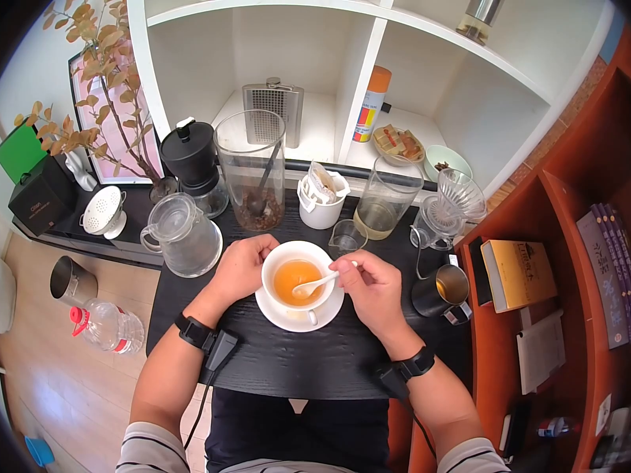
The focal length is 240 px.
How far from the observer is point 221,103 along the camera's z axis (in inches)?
23.66

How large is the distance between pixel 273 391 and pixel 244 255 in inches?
8.47

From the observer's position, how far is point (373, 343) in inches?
14.42

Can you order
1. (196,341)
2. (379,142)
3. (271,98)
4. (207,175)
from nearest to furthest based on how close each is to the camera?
1. (196,341)
2. (207,175)
3. (271,98)
4. (379,142)

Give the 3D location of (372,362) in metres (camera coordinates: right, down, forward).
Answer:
(0.090, 0.206, 0.351)

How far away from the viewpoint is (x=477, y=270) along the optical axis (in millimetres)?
515

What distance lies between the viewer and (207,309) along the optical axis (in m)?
0.309

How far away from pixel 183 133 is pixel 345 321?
0.396m

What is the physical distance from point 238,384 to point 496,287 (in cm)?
56.3

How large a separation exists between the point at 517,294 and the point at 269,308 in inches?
21.58

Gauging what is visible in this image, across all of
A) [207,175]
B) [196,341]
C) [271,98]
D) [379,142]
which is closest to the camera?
[196,341]

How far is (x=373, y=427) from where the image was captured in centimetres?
37.9

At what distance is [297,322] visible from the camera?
35.7cm

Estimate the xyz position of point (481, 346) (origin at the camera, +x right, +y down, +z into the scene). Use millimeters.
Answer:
(397, 264, 440)

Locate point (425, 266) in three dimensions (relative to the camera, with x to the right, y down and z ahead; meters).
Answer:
(0.217, 0.059, 0.442)

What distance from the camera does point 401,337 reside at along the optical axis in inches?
11.62

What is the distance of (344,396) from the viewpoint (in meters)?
0.325

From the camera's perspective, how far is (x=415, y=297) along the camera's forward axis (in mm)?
403

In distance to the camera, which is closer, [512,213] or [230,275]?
[230,275]

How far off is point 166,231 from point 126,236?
29.71 inches

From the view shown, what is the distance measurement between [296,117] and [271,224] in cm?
22.6

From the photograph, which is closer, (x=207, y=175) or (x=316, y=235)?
(x=207, y=175)

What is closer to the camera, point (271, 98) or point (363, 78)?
point (363, 78)
